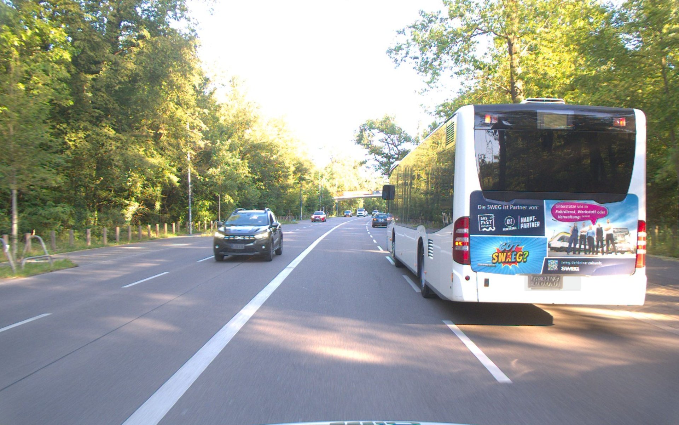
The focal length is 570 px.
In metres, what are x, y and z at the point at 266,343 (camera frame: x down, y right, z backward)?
(1.55, -0.96, -6.93)

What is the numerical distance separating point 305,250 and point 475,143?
1766cm

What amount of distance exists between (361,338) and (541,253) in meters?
2.39

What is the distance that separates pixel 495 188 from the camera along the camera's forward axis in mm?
6589

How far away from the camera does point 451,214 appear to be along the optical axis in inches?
311

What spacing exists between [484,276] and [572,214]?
121 centimetres

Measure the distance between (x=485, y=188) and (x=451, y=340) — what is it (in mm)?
1891

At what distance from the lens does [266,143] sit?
6906 cm

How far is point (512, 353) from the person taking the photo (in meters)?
6.52

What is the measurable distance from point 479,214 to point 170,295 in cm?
671

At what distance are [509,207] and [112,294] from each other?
804cm

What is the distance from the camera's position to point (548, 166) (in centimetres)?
658

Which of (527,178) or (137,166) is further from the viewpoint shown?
(137,166)

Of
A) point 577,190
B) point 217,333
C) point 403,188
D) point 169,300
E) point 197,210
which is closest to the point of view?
point 577,190

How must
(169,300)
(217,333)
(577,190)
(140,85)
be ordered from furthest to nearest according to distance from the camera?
1. (140,85)
2. (169,300)
3. (217,333)
4. (577,190)

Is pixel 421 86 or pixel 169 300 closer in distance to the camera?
pixel 169 300

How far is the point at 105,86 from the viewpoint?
2843 cm

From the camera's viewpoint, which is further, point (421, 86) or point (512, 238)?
point (421, 86)

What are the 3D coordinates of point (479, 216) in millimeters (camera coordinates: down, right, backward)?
(83, 1565, -6631)

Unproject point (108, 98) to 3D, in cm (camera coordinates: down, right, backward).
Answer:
(-583, -1311, -3156)

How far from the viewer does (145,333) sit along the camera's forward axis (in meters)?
7.47

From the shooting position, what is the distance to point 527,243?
6.60m

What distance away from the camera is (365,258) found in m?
19.9
